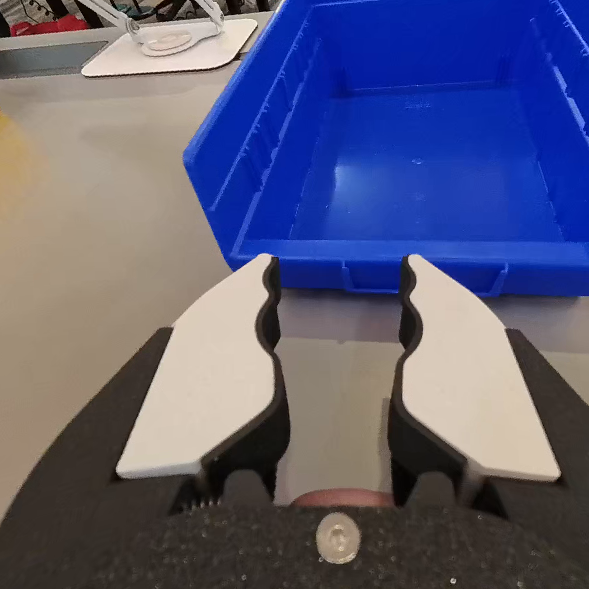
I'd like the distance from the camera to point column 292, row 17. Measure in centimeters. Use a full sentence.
Point column 292, row 17 lies at roughly 28.3 cm from the camera.
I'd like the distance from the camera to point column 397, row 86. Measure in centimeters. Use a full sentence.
Point column 397, row 86 lies at roughly 36.1 cm from the camera.
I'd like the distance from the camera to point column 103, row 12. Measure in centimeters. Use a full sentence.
Point column 103, row 12 lies at roughly 52.6 cm from the camera.
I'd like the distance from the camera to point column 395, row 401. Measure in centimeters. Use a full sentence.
Point column 395, row 401 lies at roughly 7.1 cm from the camera.
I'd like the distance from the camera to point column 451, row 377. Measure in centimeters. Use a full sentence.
Point column 451, row 377 lies at roughly 7.5 cm from the camera.
